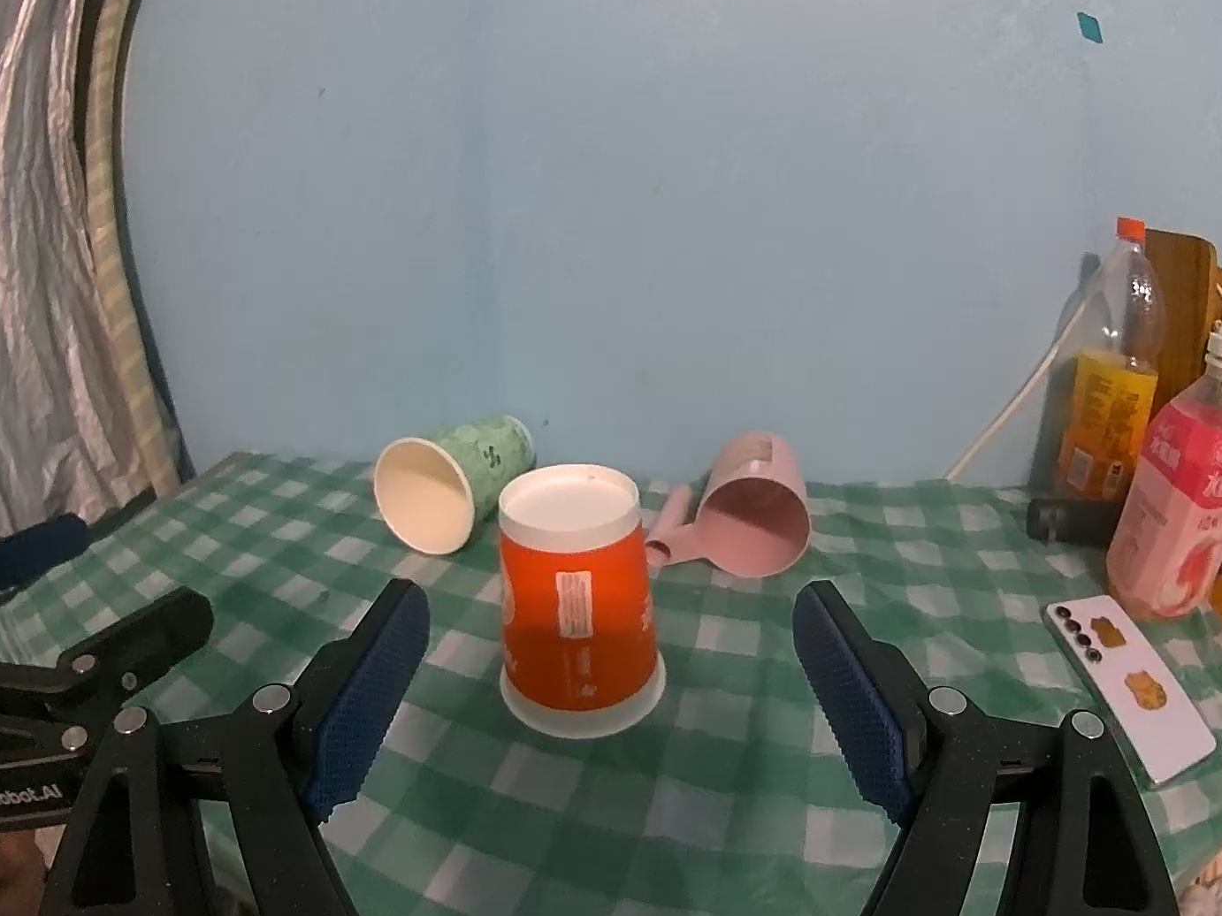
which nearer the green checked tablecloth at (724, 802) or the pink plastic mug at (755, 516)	The green checked tablecloth.
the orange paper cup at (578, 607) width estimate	63 millimetres.
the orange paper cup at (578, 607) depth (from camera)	208 millimetres.
